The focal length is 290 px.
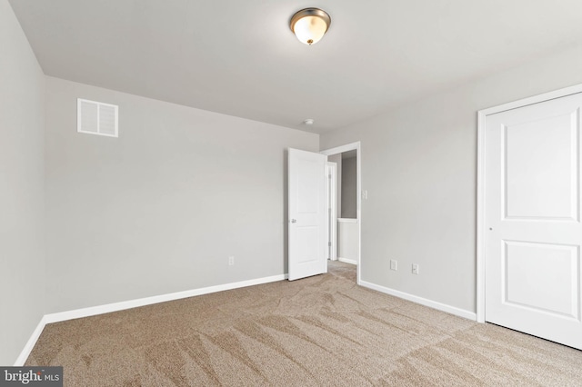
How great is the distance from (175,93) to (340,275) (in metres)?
3.62

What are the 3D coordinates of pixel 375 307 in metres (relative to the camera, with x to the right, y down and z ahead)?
(0.95, 1.29, 3.26)

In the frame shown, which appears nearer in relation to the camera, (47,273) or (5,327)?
(5,327)

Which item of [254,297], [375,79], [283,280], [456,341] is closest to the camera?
[456,341]

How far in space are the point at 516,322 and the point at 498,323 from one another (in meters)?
0.16

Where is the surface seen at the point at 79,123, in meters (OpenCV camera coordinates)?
(-2.22, -0.74, 3.02)

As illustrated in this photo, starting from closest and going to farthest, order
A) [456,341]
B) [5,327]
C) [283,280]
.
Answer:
[5,327] < [456,341] < [283,280]

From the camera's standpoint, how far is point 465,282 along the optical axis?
2996mm

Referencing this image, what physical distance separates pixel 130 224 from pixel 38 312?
109cm

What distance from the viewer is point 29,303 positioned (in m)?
2.31

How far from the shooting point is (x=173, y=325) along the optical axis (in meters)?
2.75

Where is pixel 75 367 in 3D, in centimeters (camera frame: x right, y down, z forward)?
(-153, 123, 204)

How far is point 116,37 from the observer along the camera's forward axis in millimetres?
2193

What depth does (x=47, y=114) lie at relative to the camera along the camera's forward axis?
2877 mm

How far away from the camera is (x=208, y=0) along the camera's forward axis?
181cm

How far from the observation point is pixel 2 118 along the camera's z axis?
173cm

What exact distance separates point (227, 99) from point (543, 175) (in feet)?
10.6

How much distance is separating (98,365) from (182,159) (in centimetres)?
230

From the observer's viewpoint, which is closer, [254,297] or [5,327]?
[5,327]

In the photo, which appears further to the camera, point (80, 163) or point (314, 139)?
point (314, 139)

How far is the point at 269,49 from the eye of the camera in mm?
2365

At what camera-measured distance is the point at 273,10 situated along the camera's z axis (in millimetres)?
1893

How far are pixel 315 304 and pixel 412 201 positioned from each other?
1.71 meters
